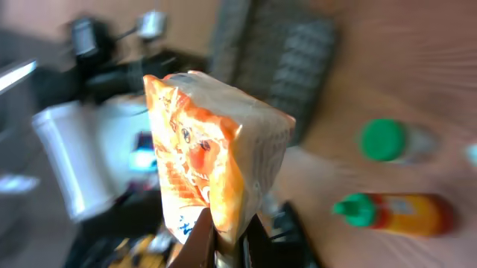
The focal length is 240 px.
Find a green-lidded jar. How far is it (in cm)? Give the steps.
Location: (396, 141)
Endpoints: (396, 162), (400, 120)
Span in pixels = sqrt((400 - 396)^2 + (162 - 120)^2) = 42 px
True span ≈ 6.2 cm
Distance = focal length * true span / span in pixels = 240 * 6.2 / 42 = 35.4 cm
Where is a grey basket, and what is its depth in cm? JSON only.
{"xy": [273, 41], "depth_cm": 51.8}
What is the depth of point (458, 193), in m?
0.33
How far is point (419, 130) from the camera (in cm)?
35.5
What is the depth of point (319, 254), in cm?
54.4
